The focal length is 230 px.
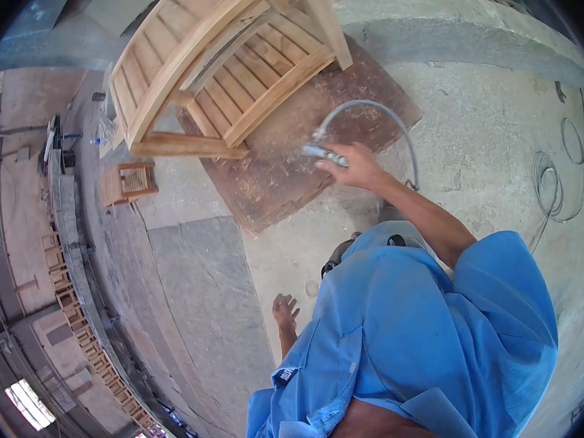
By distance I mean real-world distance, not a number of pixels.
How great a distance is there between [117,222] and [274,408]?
3.176 metres

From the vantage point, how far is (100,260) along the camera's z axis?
2859 mm

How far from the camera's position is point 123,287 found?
8.668 ft

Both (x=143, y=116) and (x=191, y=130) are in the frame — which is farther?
(x=191, y=130)

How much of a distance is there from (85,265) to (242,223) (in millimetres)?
3992

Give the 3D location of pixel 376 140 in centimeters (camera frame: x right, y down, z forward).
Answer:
(24.3, -22.6, 58.6)

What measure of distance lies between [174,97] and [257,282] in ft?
4.444

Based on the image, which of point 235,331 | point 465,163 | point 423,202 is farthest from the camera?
point 235,331

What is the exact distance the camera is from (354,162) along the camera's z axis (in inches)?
14.90

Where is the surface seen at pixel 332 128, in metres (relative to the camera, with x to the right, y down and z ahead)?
(0.122, -0.272, 0.630)

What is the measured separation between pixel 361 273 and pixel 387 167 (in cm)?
97.1

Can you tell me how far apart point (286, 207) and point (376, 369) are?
60.8cm

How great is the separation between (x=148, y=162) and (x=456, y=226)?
89.22 inches

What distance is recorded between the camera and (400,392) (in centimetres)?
12.8

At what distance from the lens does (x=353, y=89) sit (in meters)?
0.582

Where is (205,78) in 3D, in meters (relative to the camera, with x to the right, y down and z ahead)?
(-0.285, -0.476, 0.609)

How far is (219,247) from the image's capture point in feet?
5.540

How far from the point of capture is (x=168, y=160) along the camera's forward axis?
1.736 m

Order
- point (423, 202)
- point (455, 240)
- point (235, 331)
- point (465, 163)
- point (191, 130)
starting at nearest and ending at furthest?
point (455, 240) → point (423, 202) → point (191, 130) → point (465, 163) → point (235, 331)

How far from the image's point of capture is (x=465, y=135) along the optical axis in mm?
925

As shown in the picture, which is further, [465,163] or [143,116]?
[465,163]

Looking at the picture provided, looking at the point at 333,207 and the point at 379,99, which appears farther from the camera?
the point at 333,207

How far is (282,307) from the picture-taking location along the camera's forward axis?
0.635m
